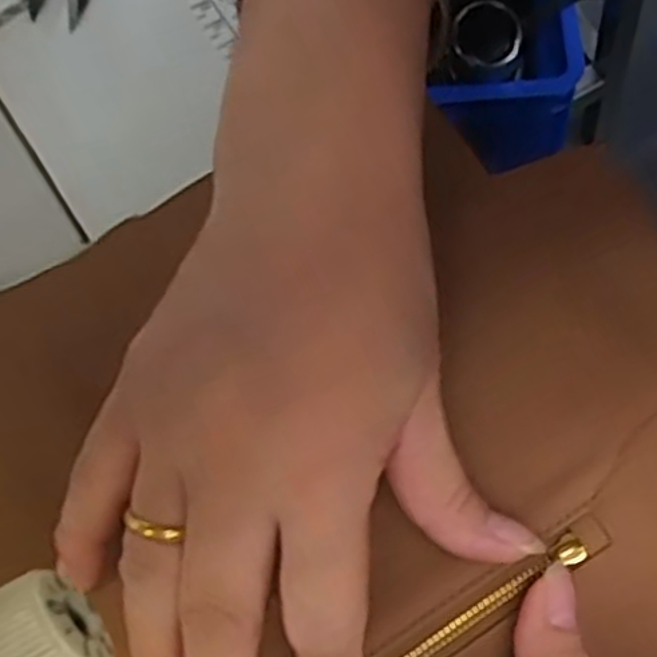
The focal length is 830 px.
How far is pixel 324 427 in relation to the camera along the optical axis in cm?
19.6

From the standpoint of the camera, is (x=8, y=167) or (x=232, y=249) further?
(x=8, y=167)

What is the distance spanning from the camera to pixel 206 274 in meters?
0.225

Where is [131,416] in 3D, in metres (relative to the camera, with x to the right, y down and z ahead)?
(-0.048, 0.024, 0.221)

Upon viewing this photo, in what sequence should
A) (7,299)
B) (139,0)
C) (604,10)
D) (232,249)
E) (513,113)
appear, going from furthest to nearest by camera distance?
(604,10)
(513,113)
(139,0)
(7,299)
(232,249)

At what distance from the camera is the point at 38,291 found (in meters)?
0.297

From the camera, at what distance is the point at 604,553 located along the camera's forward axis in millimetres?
228

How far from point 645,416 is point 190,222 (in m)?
0.165

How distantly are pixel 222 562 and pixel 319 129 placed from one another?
0.378 feet

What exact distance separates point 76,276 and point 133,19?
0.334 ft

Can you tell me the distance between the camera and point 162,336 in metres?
0.225

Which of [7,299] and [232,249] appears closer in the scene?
[232,249]

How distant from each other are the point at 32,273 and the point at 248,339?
121 millimetres

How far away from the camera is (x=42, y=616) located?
0.405 feet

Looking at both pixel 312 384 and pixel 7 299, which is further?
pixel 7 299

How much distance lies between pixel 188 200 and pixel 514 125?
1.883 ft

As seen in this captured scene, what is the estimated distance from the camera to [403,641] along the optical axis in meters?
0.231

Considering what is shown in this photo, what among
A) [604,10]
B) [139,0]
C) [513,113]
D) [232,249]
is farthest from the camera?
[604,10]

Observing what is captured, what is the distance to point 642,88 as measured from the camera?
1373mm

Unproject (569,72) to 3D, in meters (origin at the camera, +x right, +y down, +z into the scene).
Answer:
(0.230, -0.239, 0.801)

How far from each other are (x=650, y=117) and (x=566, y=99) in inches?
28.09

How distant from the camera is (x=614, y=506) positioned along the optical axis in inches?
9.15

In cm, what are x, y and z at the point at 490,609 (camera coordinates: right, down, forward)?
(4.7, 8.3, 23.1)
